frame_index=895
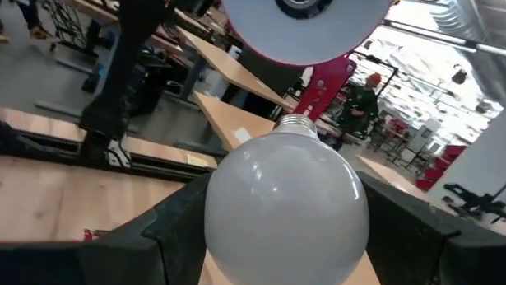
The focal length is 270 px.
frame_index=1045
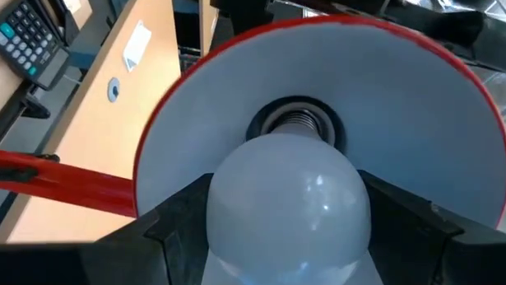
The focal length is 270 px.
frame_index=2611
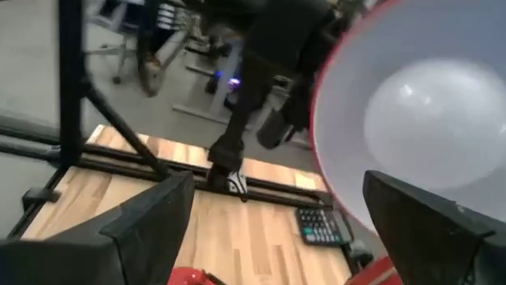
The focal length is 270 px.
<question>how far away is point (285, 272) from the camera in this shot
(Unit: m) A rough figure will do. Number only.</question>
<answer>0.6</answer>
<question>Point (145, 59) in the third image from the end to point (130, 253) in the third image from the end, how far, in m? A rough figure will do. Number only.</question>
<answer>2.8</answer>
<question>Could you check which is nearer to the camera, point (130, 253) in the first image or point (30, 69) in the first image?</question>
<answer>point (130, 253) in the first image</answer>
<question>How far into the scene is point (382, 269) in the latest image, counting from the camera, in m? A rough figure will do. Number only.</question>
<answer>0.3</answer>
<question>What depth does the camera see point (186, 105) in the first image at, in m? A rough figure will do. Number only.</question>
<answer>3.5</answer>
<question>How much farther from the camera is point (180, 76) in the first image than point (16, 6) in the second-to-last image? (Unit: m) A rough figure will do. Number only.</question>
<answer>3.1</answer>
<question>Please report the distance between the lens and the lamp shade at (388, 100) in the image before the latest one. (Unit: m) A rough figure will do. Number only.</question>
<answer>0.1</answer>
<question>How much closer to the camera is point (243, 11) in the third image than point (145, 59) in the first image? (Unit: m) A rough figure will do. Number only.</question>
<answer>2.3</answer>
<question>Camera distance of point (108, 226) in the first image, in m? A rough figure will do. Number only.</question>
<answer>0.5</answer>
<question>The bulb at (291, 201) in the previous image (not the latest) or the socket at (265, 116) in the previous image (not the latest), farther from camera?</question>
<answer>socket</answer>
